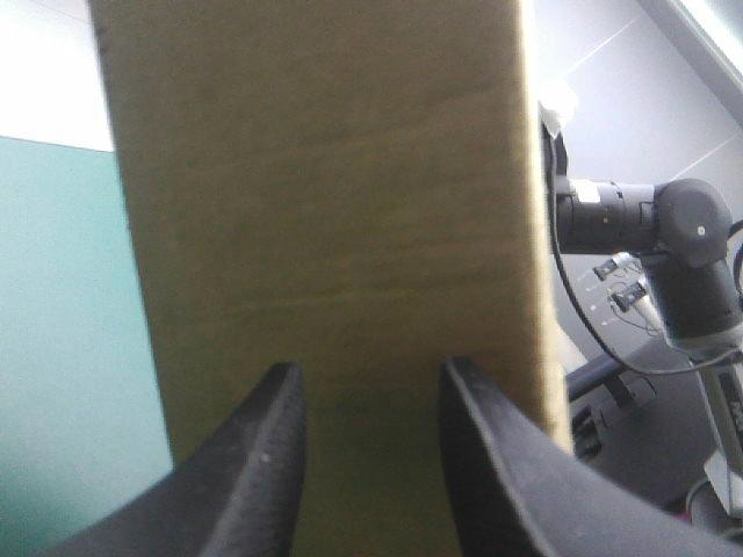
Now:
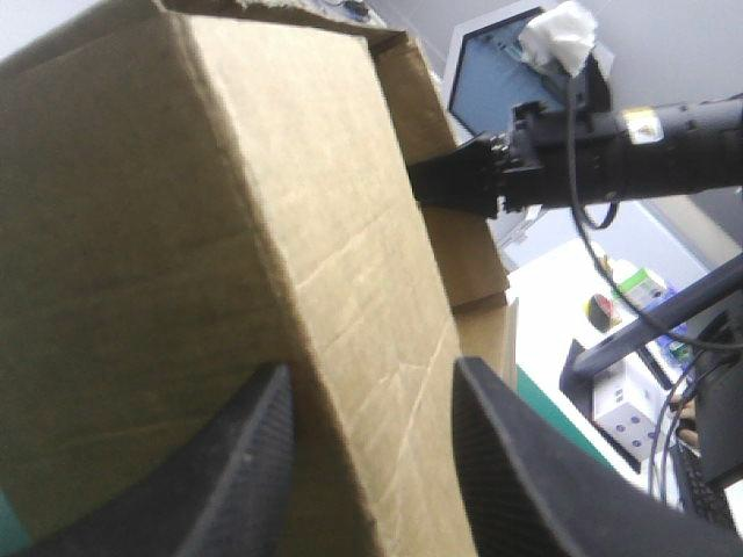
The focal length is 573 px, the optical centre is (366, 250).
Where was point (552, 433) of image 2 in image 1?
on the gripper
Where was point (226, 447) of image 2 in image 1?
on the gripper
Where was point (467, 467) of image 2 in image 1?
on the gripper
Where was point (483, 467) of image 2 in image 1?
on the gripper
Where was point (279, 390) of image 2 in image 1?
on the gripper
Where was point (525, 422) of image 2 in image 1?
on the gripper
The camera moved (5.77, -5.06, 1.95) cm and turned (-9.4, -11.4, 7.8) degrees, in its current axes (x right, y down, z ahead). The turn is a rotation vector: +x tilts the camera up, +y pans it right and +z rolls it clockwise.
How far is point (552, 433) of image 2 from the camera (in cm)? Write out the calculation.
Same point in image 1: it moves with the camera, so can't triangulate
Estimated depth: about 8.7 cm
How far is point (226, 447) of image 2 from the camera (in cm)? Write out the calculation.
Same point in image 1: it moves with the camera, so can't triangulate
Estimated depth: about 8.4 cm
